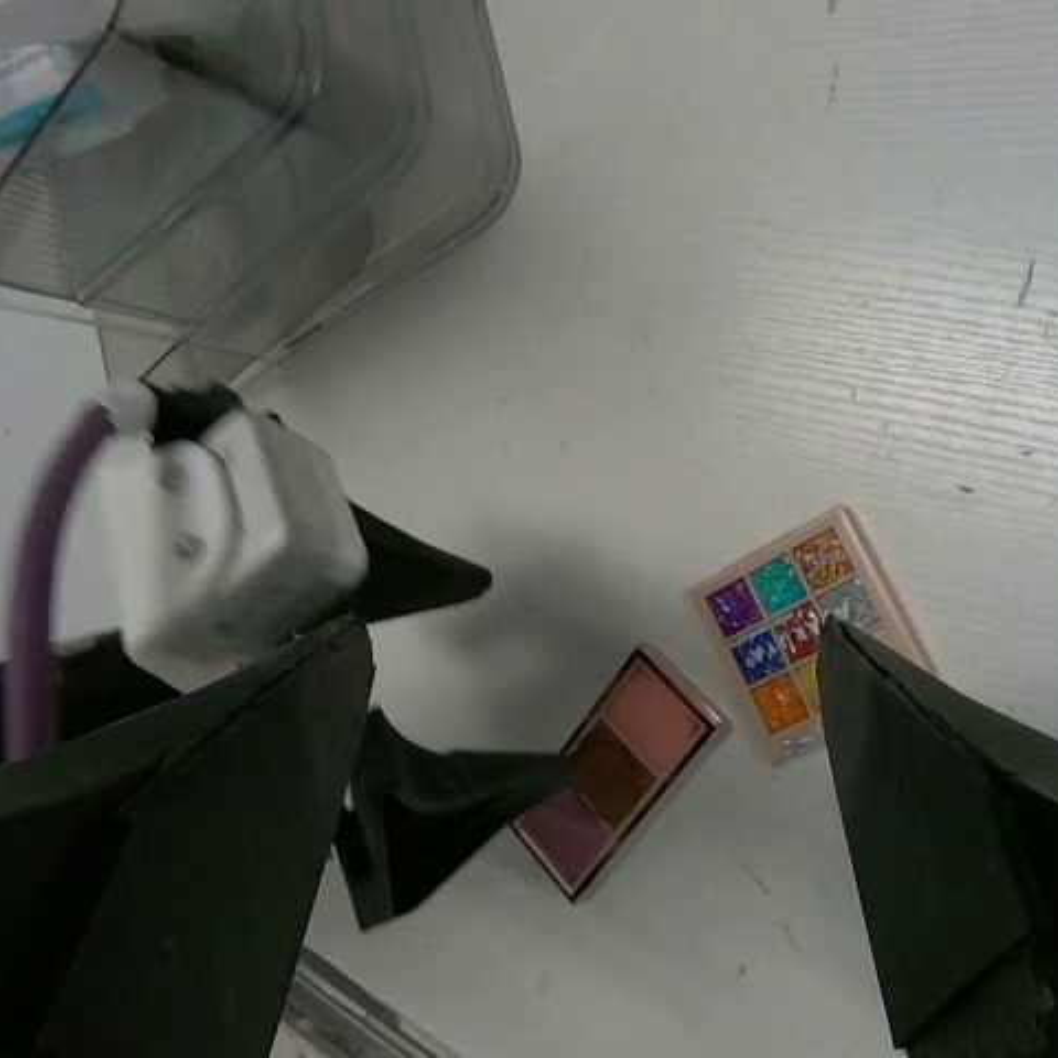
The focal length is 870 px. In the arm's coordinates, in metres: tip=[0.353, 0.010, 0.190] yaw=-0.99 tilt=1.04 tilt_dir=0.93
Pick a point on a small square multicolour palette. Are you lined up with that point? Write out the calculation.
Small square multicolour palette: pixel (765, 607)
Spot straight below the gripper: (868, 614)
Offset right in the image: about -0.037 m
Offset up in the image: about 0.002 m
Image right, in the arm's axes = (cos(yaw), sin(yaw)) = (cos(-0.99), sin(-0.99)) = (0.549, -0.836)
Image up, in the arm's axes = (-sin(yaw), cos(yaw)) = (0.836, 0.549)
Move = offset right * image right + offset up * image up = -0.037 * (0.549, -0.836) + 0.002 * (0.836, 0.549) = (-0.019, 0.032) m
New position = tip + move = (0.353, 0.010) + (-0.019, 0.032) = (0.334, 0.042) m
Length of the move = sqrt((-0.019)^2 + 0.032^2) = 0.037 m
Lined up (within 0.02 m)? 0.037 >= 0.02, so no
